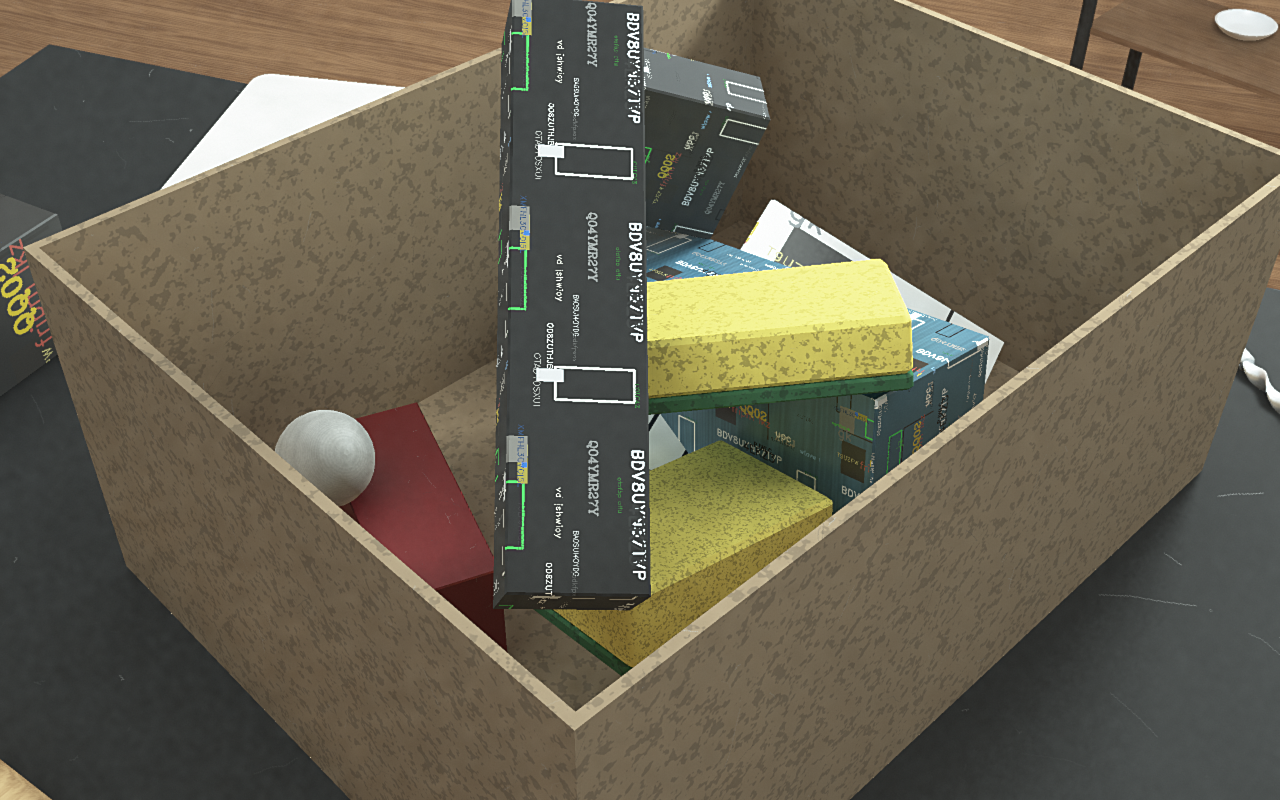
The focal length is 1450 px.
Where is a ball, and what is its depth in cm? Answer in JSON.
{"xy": [329, 453], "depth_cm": 56.6}
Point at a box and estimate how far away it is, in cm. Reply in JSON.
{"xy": [572, 311], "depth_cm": 46.9}
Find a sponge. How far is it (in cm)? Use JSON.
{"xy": [776, 337], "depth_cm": 50.6}
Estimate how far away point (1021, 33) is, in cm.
252.5
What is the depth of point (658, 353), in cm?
50.9
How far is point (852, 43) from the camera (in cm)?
72.6
